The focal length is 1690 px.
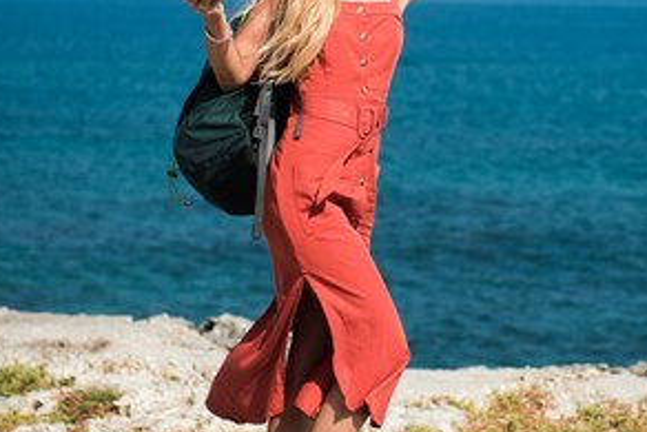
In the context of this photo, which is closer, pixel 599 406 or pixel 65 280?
pixel 599 406

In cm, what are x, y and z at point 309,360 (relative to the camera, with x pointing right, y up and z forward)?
(-5, -51, 600)

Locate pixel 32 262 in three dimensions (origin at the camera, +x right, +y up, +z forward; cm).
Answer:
(-479, -76, 2826)

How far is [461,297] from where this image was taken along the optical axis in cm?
2446

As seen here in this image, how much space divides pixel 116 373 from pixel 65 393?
0.59m

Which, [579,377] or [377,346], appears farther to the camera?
[579,377]

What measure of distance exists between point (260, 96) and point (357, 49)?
1.30 feet

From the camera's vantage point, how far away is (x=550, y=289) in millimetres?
25165

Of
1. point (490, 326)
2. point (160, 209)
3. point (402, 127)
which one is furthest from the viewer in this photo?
point (402, 127)

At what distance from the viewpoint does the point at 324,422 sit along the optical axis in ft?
19.4

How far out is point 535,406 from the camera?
34.2 ft

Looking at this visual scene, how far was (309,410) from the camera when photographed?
594 centimetres

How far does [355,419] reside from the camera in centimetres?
596

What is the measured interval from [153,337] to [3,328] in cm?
130

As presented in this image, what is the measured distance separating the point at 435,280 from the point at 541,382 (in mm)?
14657

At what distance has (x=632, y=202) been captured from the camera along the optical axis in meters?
36.5

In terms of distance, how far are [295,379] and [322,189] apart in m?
0.72

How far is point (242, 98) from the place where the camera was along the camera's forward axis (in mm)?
5826

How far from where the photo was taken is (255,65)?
587 cm

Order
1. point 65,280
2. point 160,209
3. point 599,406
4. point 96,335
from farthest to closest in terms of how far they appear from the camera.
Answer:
point 160,209 → point 65,280 → point 96,335 → point 599,406

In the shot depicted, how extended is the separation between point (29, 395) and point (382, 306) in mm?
4975

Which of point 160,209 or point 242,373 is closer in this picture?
point 242,373

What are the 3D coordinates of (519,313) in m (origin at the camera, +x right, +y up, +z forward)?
(2.72, -1.35, 23.41)
